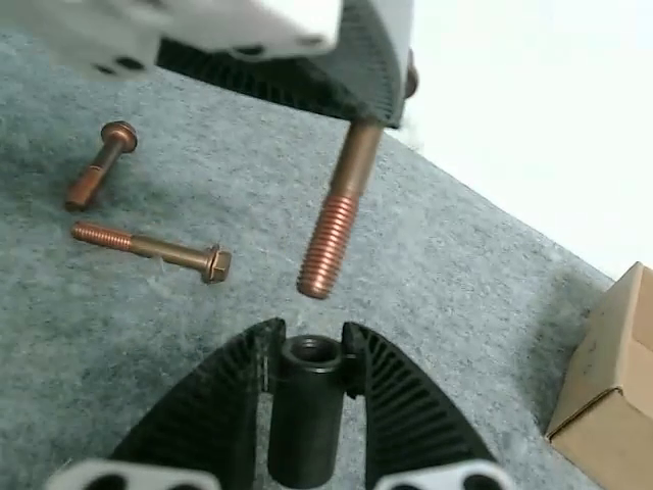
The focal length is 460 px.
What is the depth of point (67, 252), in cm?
21.3
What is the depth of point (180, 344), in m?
0.199
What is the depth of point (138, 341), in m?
0.193
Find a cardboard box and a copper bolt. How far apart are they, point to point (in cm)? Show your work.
Cardboard box: at (602, 423), depth ≈ 21.2 cm
Copper bolt: at (211, 262), depth ≈ 22.5 cm
Gap in the image plane ≈ 19.7 cm
Depth gap = 22.5 - 21.2 = 1.3 cm
Total distance = √(gap in the image plane² + depth gap²) = √(19.7² + 1.3²) = 19.7 cm
